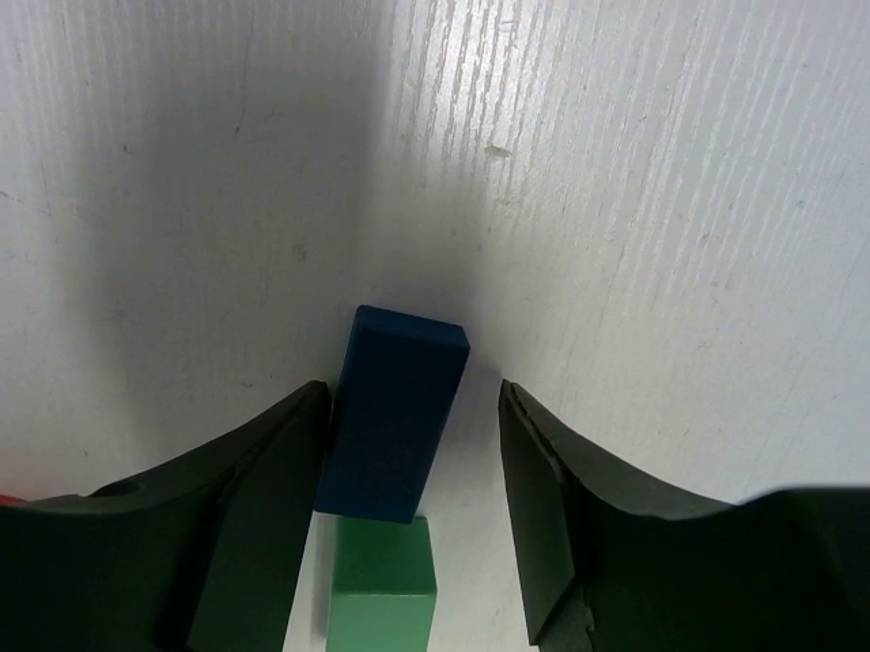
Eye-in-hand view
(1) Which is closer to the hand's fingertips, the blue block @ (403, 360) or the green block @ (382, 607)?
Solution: Should be the blue block.
